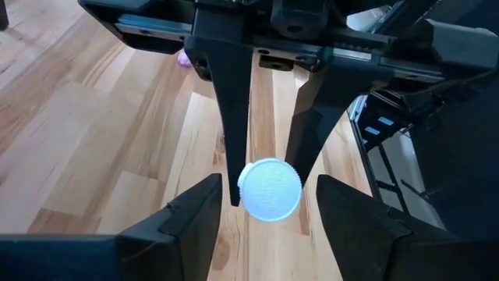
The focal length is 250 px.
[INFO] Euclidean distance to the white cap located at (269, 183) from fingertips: 0.3 in
